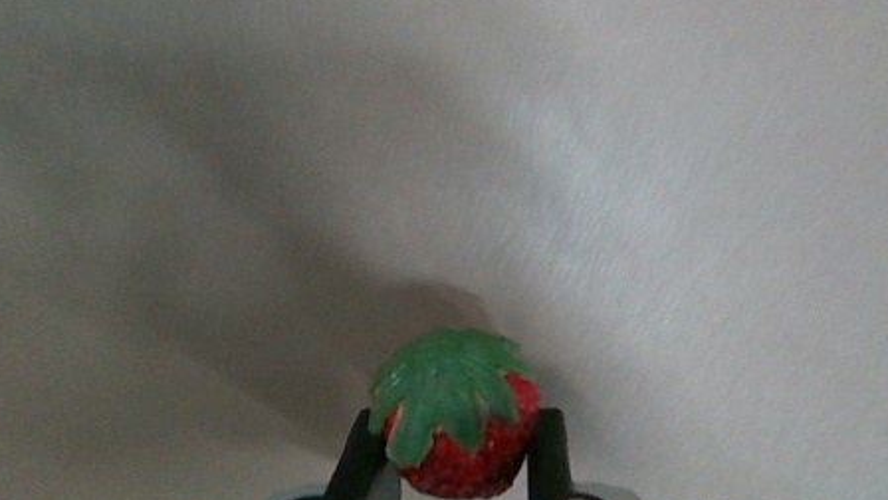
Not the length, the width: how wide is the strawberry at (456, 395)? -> about 3.2 cm
